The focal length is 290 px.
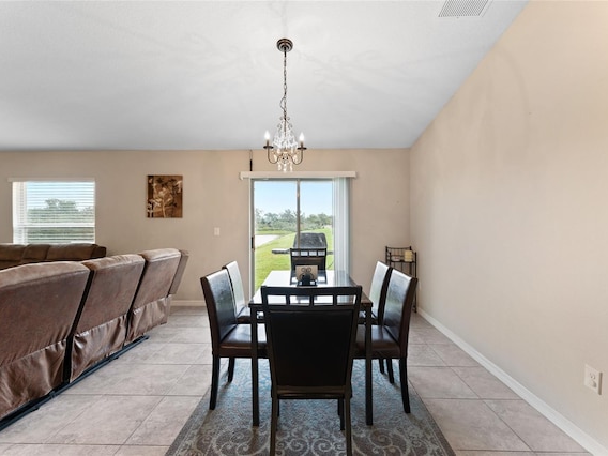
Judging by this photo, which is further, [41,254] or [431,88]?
[41,254]

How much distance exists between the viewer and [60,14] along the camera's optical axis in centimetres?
214

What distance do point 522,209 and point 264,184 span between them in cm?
326

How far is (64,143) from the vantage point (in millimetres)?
4187

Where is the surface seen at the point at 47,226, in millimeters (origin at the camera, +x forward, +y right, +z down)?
(4504, -4013, -27)

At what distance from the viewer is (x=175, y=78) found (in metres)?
2.86

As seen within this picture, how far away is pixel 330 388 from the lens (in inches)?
56.1

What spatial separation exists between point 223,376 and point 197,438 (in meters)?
0.68

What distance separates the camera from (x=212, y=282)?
1868mm

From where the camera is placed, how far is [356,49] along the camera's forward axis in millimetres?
2459

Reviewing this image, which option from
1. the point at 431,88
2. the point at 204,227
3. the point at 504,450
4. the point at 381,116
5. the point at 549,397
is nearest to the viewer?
the point at 504,450

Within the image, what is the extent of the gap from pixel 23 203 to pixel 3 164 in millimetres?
652

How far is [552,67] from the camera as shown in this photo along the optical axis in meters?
1.77

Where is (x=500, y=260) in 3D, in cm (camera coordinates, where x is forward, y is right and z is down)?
(229, 158, 26)

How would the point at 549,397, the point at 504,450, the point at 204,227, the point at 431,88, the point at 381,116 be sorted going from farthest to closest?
1. the point at 204,227
2. the point at 381,116
3. the point at 431,88
4. the point at 549,397
5. the point at 504,450

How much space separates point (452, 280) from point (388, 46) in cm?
238

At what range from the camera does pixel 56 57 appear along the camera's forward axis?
2.55 meters

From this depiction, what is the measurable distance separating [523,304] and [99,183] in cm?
539

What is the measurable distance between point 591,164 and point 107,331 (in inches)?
139

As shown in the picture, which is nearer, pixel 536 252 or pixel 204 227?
pixel 536 252

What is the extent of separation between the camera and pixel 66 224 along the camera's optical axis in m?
4.49

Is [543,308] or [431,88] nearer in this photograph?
[543,308]

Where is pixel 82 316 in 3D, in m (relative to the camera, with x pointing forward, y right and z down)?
(2.07, -1.59, 0.63)
